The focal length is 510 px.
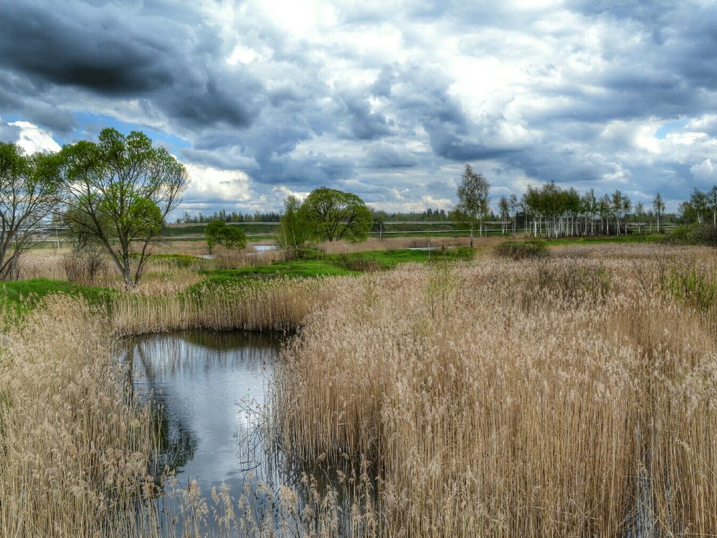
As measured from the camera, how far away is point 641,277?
12.4 m

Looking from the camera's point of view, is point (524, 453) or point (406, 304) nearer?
point (524, 453)

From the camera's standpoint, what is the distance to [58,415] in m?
5.78

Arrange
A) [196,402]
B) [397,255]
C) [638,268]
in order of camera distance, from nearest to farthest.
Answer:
[196,402] < [638,268] < [397,255]

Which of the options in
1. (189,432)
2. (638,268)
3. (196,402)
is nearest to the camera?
(189,432)

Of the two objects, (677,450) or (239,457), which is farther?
(239,457)

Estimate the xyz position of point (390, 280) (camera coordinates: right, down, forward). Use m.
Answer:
(1.03, 0.38, 16.27)

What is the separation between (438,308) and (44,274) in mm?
22465

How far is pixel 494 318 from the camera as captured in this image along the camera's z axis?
8.76 m

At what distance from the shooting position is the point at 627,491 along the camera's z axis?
195 inches

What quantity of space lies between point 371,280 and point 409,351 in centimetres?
785

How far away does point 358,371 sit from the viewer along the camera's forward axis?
705 centimetres

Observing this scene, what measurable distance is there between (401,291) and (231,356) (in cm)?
491

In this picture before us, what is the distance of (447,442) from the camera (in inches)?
195

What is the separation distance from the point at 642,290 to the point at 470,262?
12927 millimetres

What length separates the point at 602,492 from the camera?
4.45 m

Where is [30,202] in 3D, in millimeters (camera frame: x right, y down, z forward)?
(-14086, -2849, 22357)

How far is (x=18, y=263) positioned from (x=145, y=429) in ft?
75.7

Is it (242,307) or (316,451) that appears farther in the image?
(242,307)

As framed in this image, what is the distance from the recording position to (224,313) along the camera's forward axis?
16990 mm

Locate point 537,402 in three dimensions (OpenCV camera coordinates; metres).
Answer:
(1.70, 1.26, 4.76)

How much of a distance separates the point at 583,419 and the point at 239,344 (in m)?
12.0

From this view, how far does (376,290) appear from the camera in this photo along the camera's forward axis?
45.1 ft
